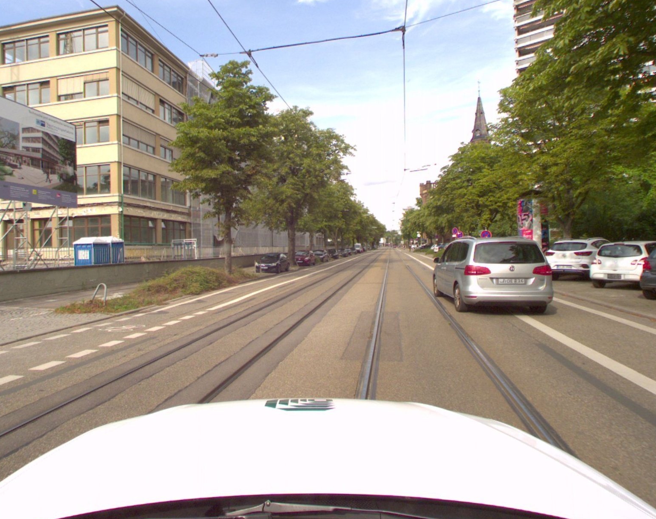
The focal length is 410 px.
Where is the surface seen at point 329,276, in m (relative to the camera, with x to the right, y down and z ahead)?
(-0.01, 0.89, 22.56)

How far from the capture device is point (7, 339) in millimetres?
7832

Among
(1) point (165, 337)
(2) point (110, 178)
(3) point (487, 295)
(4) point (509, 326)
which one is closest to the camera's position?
(1) point (165, 337)

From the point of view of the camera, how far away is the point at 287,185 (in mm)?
31203

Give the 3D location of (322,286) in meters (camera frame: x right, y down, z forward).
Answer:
(-0.30, 1.05, 16.51)

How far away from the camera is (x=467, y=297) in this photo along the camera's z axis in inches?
350

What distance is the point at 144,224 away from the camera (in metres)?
36.7

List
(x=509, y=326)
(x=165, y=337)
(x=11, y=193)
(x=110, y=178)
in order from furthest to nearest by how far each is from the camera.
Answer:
(x=110, y=178) > (x=11, y=193) > (x=509, y=326) > (x=165, y=337)

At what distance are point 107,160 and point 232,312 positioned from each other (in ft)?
92.0

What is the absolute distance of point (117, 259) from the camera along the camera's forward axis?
65.7 ft

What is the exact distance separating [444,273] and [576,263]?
8.15 m

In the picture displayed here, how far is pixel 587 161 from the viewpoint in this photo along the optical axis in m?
19.7

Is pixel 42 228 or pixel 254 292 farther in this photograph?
pixel 42 228

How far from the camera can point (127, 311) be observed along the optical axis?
11511 millimetres

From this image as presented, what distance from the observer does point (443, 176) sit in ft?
127

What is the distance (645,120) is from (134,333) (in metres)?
14.6

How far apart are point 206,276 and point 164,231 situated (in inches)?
1181

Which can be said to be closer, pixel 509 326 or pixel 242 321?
pixel 509 326

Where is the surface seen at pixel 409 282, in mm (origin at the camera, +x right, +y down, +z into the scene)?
(3245, 920, 17434)

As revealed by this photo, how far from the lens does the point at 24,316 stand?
10.4m

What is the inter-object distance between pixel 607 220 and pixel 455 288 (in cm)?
2201

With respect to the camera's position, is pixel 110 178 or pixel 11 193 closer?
pixel 11 193

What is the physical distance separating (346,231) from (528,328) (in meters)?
67.7
